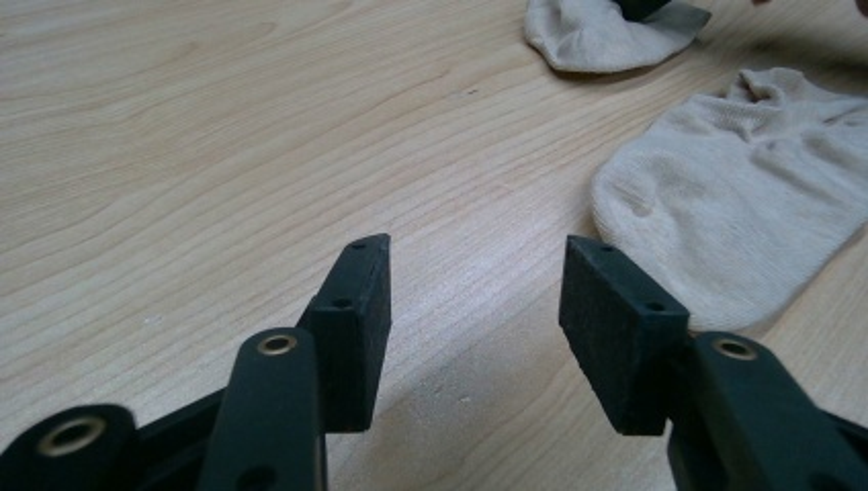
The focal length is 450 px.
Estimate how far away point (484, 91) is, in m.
0.214
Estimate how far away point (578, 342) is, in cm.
9.4
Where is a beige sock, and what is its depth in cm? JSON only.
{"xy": [731, 195], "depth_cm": 16.5}
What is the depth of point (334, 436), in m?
0.113
